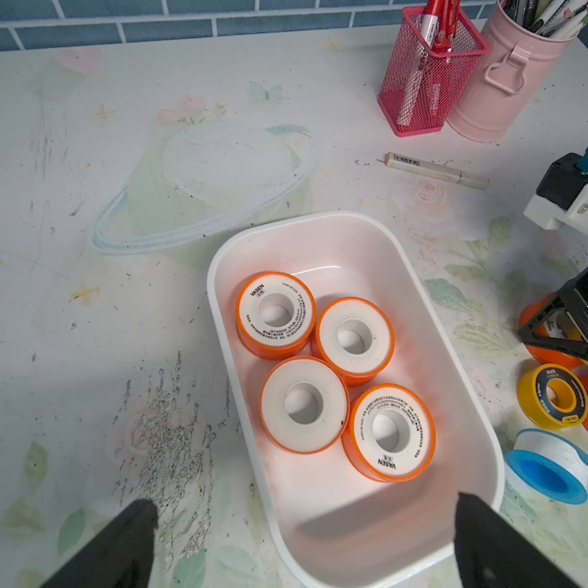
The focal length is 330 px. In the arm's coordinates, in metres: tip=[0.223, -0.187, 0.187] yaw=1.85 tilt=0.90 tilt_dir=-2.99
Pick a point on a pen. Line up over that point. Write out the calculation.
Pen: at (434, 169)
Where the gripper would land: (267, 481)
Error right in the picture ~ 0.187 m
Error up in the picture ~ 0.320 m
Picture right, in the arm's axes = (cos(yaw), sin(yaw)) = (cos(1.85), sin(1.85)) = (-0.276, 0.961)
Picture up, in the arm's axes = (-sin(yaw), cos(yaw)) = (-0.961, -0.276)
Move = error right * picture right + error up * picture up = 0.187 * (-0.276, 0.961) + 0.320 * (-0.961, -0.276) = (-0.359, 0.091) m
New position = tip + move = (0.223, -0.187) + (-0.359, 0.091) = (-0.136, -0.096) m
Distance to move = sqrt((-0.359)**2 + 0.091**2) = 0.370 m
Lined up to begin with (within 0.02 m)? 0.370 >= 0.02, so no
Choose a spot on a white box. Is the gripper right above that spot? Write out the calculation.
White box: at (352, 250)
Where the gripper would land: (267, 481)
Error right in the picture ~ 0.071 m
Error up in the picture ~ 0.189 m
Picture right, in the arm's axes = (cos(yaw), sin(yaw)) = (cos(1.85), sin(1.85)) = (-0.276, 0.961)
Picture up, in the arm's axes = (-sin(yaw), cos(yaw)) = (-0.961, -0.276)
Move = error right * picture right + error up * picture up = 0.071 * (-0.276, 0.961) + 0.189 * (-0.961, -0.276) = (-0.201, 0.016) m
New position = tip + move = (0.223, -0.187) + (-0.201, 0.016) = (0.022, -0.171) m
Distance to move = sqrt((-0.201)**2 + 0.016**2) = 0.202 m
Lined up (within 0.02 m)? 0.202 >= 0.02, so no
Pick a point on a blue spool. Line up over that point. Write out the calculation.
Blue spool: at (549, 467)
Where the gripper would land: (267, 481)
Error right in the picture ~ 0.209 m
Error up in the picture ~ 0.009 m
Picture right, in the arm's axes = (cos(yaw), sin(yaw)) = (cos(1.85), sin(1.85)) = (-0.276, 0.961)
Picture up, in the arm's axes = (-sin(yaw), cos(yaw)) = (-0.961, -0.276)
Move = error right * picture right + error up * picture up = 0.209 * (-0.276, 0.961) + 0.009 * (-0.961, -0.276) = (-0.066, 0.198) m
New position = tip + move = (0.223, -0.187) + (-0.066, 0.198) = (0.157, 0.011) m
Distance to move = sqrt((-0.066)**2 + 0.198**2) = 0.209 m
Lined up to begin with (within 0.02 m)? 0.209 >= 0.02, so no
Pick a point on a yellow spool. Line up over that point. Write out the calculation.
Yellow spool: at (553, 396)
Where the gripper would land: (267, 481)
Error right in the picture ~ 0.266 m
Error up in the picture ~ 0.067 m
Picture right, in the arm's axes = (cos(yaw), sin(yaw)) = (cos(1.85), sin(1.85)) = (-0.276, 0.961)
Picture up, in the arm's axes = (-sin(yaw), cos(yaw)) = (-0.961, -0.276)
Move = error right * picture right + error up * picture up = 0.266 * (-0.276, 0.961) + 0.067 * (-0.961, -0.276) = (-0.138, 0.237) m
New position = tip + move = (0.223, -0.187) + (-0.138, 0.237) = (0.085, 0.050) m
Distance to move = sqrt((-0.138)**2 + 0.237**2) = 0.274 m
Lined up to begin with (within 0.02 m)? 0.274 >= 0.02, so no
